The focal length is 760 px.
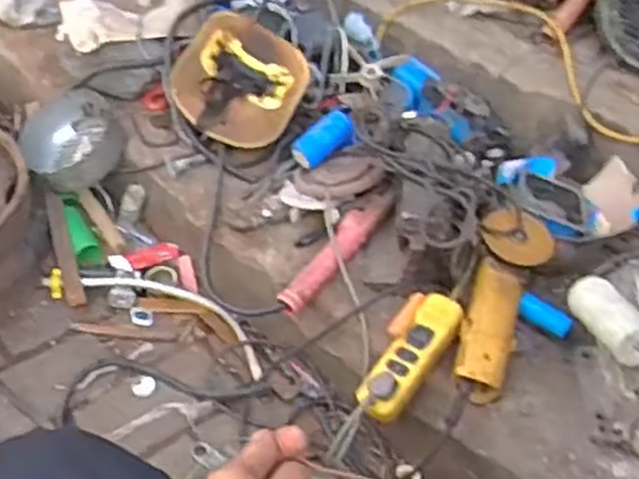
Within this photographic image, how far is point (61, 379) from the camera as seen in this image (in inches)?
43.99

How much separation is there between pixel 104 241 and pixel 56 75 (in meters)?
0.44

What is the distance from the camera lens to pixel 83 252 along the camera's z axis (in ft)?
4.21

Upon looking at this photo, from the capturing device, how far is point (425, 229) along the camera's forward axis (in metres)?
1.06

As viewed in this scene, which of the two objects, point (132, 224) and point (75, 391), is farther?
point (132, 224)

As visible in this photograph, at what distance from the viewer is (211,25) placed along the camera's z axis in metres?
1.33

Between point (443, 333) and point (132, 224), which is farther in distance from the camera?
point (132, 224)

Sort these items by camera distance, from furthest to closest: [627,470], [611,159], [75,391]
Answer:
[611,159]
[75,391]
[627,470]

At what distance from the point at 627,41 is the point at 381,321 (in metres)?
0.69

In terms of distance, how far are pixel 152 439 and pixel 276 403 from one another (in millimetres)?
202

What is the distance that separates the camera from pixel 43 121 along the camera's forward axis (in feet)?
4.62

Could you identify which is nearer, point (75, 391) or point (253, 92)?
point (75, 391)

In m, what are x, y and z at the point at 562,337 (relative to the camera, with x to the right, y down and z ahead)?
(0.340, 0.139, 1.114)

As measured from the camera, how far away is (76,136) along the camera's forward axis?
4.611 ft

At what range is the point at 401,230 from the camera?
1.08m

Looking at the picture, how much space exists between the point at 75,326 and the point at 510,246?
691 mm

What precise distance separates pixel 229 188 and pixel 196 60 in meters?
0.23

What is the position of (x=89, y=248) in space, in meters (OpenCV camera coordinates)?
(-0.403, 0.016, 1.291)

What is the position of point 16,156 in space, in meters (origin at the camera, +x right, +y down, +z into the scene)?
(-0.520, -0.142, 1.254)

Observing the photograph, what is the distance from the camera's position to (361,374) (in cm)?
110.2

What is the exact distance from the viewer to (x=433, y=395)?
1044 mm

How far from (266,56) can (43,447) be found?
101.6 cm

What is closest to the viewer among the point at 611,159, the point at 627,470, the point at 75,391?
the point at 627,470
